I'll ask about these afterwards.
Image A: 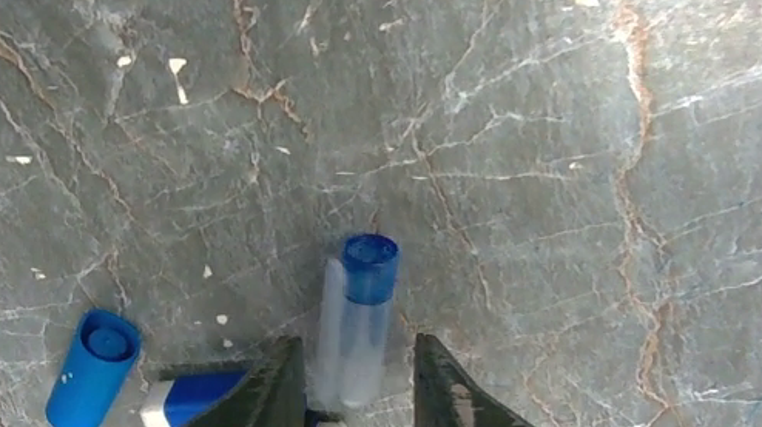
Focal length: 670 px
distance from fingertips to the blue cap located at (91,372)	0.063 m
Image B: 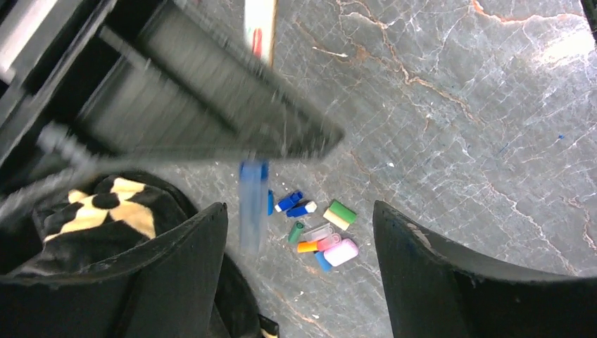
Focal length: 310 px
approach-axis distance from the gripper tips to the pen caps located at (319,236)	0.091 m
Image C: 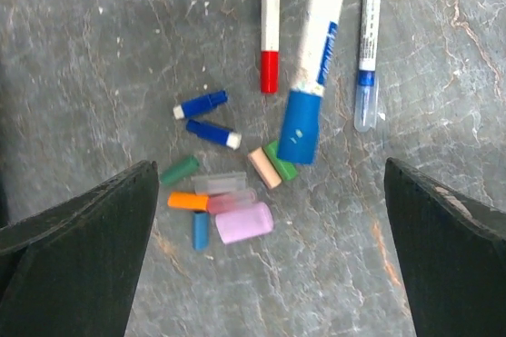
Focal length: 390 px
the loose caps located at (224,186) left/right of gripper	left
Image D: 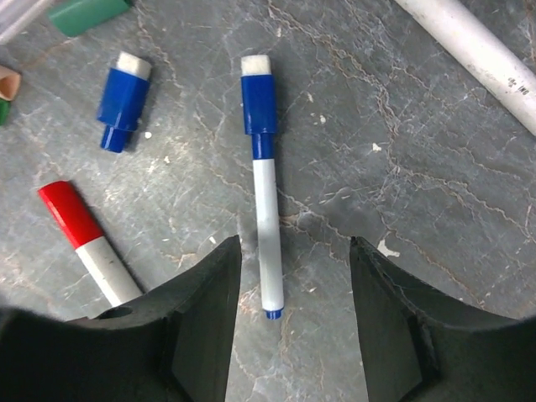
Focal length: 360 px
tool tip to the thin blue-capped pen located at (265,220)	0.017 m
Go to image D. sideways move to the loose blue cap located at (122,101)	left 0.071 m
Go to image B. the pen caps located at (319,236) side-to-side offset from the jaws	right 0.023 m
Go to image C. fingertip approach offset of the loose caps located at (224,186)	0.069 m
